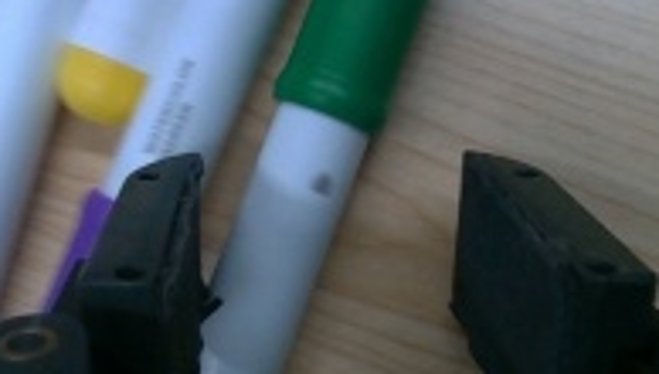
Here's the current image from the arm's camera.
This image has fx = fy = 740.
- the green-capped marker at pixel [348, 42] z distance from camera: 106 millimetres.
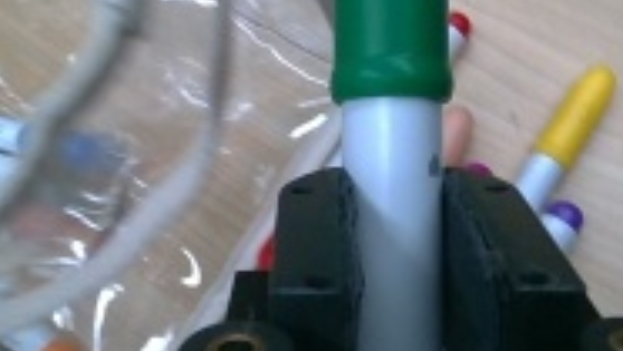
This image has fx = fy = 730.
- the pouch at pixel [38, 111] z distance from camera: 336 millimetres.
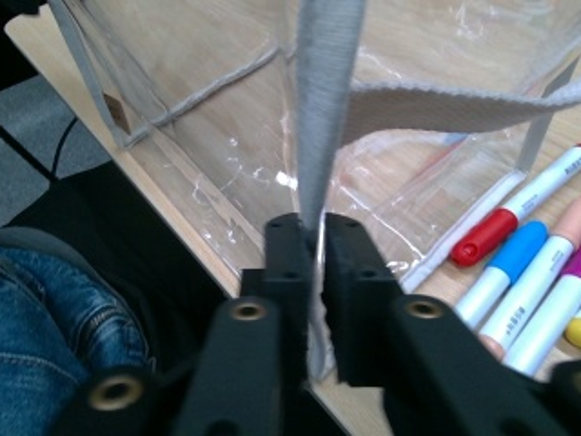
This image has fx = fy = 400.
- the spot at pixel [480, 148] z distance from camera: 296 millimetres.
